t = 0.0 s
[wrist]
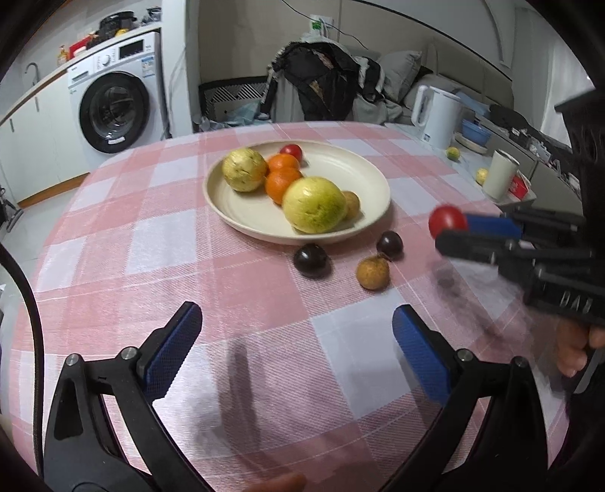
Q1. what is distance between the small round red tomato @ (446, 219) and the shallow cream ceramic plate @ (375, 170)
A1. 14.8 centimetres

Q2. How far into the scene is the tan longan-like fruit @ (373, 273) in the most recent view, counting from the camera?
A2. 15.8 centimetres

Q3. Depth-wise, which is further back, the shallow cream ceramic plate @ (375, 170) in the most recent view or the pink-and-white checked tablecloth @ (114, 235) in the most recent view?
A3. the shallow cream ceramic plate

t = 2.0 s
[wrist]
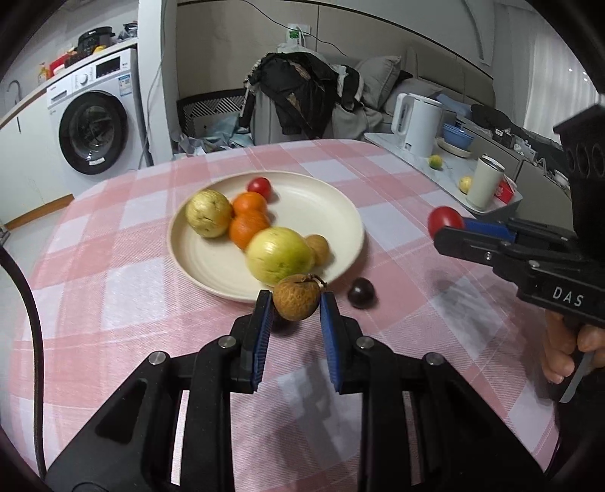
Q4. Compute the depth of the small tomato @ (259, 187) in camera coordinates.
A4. 27.1 centimetres

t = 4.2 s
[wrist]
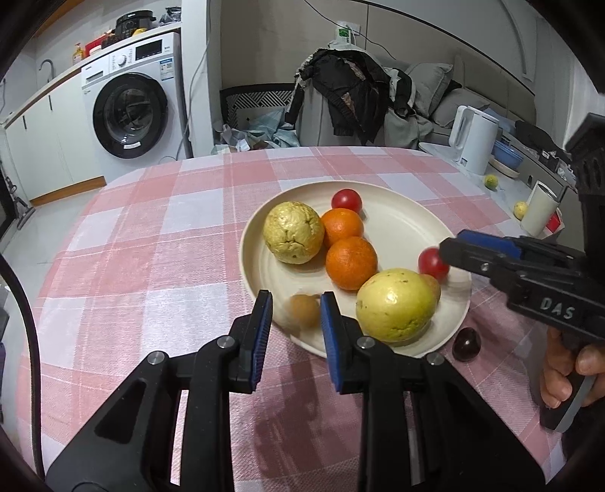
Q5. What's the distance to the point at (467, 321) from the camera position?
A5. 14.9 centimetres

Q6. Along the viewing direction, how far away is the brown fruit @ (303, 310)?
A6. 15.0 centimetres

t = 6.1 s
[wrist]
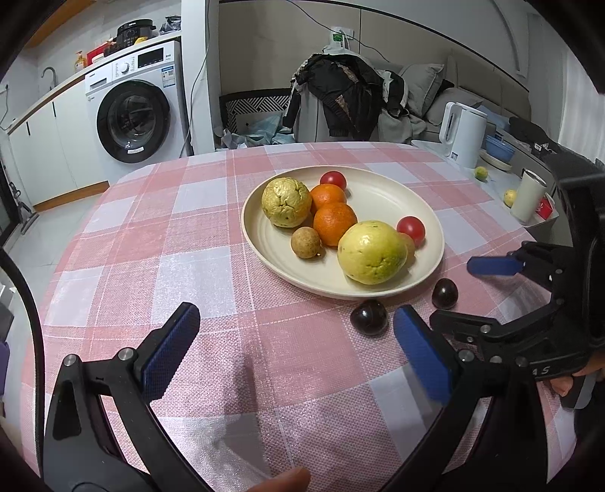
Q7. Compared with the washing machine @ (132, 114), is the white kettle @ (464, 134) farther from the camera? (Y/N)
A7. N

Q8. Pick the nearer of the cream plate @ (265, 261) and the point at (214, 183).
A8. the cream plate @ (265, 261)

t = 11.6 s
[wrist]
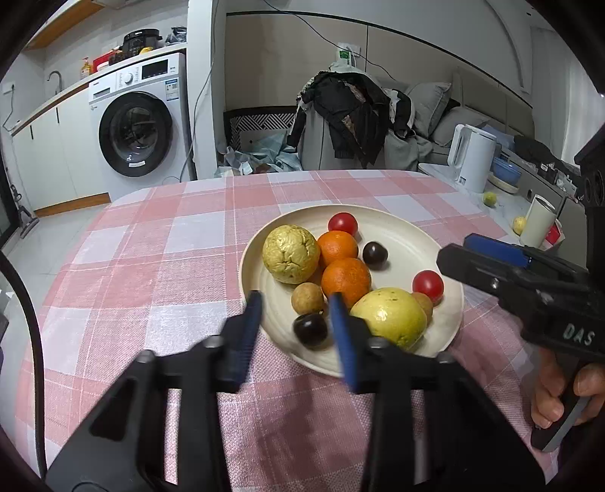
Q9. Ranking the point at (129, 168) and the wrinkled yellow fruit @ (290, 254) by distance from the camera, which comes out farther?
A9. the point at (129, 168)

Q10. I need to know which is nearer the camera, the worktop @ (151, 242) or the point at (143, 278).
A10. the point at (143, 278)

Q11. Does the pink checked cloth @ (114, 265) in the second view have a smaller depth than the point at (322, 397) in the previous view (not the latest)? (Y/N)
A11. N

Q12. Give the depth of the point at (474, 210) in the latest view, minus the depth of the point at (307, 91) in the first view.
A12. -50.9 centimetres

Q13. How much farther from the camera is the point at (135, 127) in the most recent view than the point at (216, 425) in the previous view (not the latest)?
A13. 91.2 centimetres

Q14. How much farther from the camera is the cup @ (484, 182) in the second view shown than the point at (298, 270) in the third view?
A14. 23.9 centimetres

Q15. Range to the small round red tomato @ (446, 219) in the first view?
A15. 12.6 centimetres

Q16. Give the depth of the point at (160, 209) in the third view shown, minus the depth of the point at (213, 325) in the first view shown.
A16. 10.6 centimetres

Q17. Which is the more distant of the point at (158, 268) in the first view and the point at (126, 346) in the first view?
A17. the point at (158, 268) in the first view

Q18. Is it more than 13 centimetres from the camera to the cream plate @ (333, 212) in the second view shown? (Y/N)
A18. Y

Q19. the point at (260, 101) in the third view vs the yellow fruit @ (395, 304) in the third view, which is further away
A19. the point at (260, 101) in the third view

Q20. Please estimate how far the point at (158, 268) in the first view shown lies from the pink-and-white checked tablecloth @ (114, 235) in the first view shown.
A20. 9.1 centimetres

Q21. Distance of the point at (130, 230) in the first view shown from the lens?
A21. 20.5 centimetres

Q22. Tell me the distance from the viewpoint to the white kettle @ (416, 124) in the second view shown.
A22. 65.9 centimetres

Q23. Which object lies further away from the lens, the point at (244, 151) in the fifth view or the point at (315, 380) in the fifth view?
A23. the point at (244, 151) in the fifth view

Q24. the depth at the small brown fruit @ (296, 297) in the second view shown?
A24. 11.1 centimetres

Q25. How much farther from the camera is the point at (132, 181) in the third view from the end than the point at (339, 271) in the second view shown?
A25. 12.4 centimetres

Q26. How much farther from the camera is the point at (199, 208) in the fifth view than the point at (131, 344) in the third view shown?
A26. 17.6 centimetres

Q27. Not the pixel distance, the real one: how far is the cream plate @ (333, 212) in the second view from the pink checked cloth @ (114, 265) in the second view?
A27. 26.2 centimetres

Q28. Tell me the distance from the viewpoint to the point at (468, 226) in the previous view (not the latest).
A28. 24.2 centimetres

